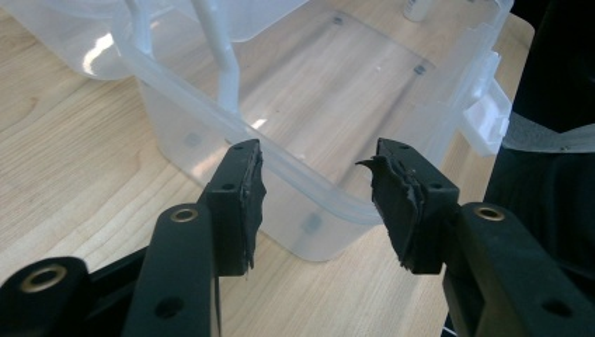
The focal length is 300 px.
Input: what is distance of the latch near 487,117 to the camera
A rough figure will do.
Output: 9 inches
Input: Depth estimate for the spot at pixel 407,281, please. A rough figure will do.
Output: 9 inches
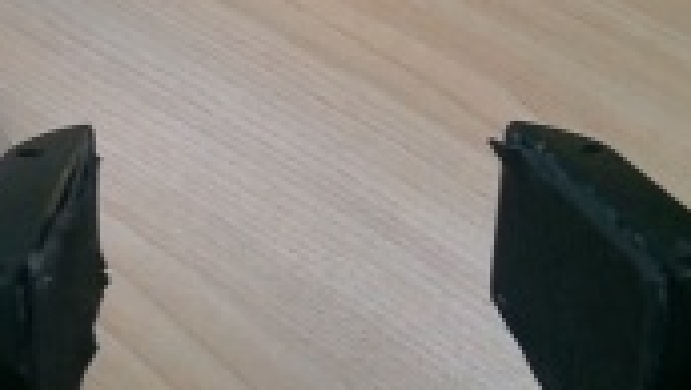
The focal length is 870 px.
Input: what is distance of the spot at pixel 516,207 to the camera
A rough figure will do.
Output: 4 inches
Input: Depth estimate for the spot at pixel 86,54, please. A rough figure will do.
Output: 10 inches
